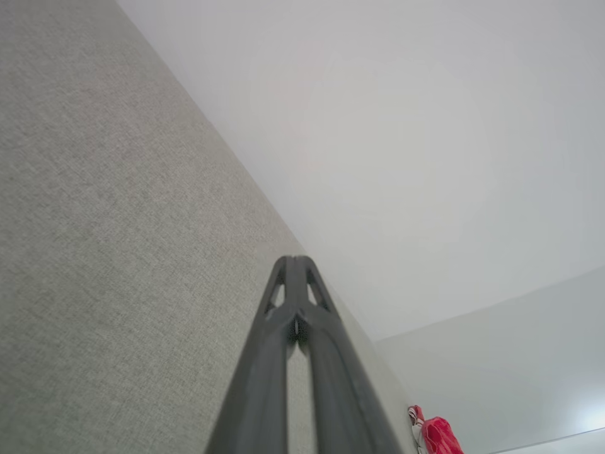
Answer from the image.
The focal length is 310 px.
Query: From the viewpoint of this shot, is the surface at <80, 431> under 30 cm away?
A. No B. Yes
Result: B
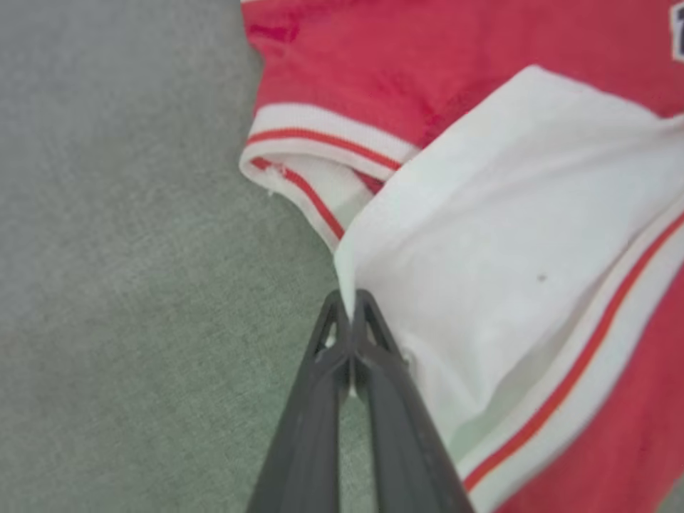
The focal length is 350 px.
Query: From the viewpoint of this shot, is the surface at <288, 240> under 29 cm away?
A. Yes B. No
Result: A
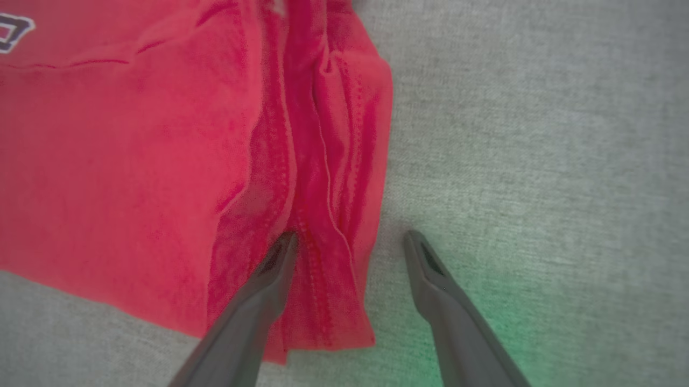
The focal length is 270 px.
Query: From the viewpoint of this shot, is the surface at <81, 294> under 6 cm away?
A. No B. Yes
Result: A
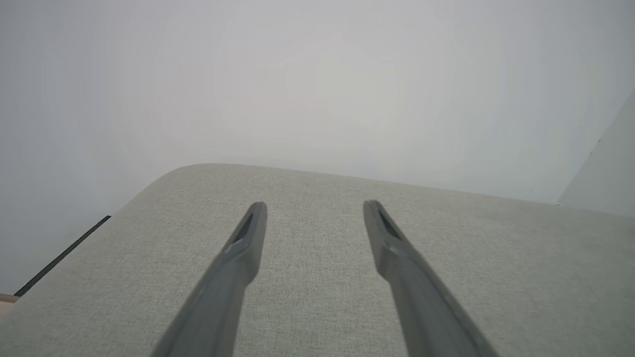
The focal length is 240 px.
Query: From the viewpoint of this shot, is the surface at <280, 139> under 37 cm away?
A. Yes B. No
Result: B
